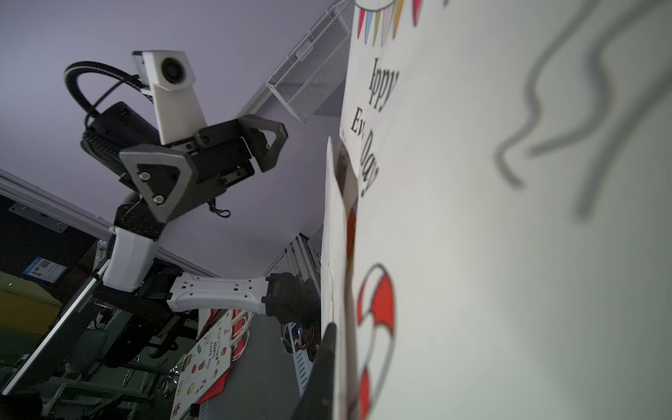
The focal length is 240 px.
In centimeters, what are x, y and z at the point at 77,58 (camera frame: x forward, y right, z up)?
(50.9, -56.6, 29.3)

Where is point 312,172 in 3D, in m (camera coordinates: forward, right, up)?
(0.765, -0.081, 0.097)

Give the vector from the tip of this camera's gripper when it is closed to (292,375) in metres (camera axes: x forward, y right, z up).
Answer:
(0.447, -0.106, -0.318)

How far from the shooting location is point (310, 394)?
0.061 m

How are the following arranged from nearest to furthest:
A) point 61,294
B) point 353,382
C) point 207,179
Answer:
point 353,382, point 207,179, point 61,294

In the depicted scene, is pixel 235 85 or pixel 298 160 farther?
pixel 298 160

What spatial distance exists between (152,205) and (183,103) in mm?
102

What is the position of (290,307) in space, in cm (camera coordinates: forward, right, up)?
(51.2, -10.2, -20.9)

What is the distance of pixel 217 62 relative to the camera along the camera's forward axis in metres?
0.593

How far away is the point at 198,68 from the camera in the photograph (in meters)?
0.586

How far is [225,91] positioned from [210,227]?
15.14 inches

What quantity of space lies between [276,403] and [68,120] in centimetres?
76.9

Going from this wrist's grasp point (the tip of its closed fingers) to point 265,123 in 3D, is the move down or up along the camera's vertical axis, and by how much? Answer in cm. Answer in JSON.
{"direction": "up", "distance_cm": 13.4}

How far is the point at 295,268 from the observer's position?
0.759 meters

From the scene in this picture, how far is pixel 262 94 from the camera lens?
63.4 centimetres

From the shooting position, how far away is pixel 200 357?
0.813 metres

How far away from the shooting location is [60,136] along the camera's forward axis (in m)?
0.547

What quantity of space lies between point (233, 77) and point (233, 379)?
77.3 centimetres

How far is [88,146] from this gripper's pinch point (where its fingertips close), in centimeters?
31.9

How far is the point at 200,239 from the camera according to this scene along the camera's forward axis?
29.57 inches

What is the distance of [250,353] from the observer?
67.6cm

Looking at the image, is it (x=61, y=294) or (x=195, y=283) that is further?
(x=61, y=294)

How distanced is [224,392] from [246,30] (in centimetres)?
90.5

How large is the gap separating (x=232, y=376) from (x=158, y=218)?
662 millimetres

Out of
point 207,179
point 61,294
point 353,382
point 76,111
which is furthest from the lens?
point 61,294

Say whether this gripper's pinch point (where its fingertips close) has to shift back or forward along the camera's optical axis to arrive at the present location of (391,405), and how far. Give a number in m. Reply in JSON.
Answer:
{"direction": "back", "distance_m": 0.035}
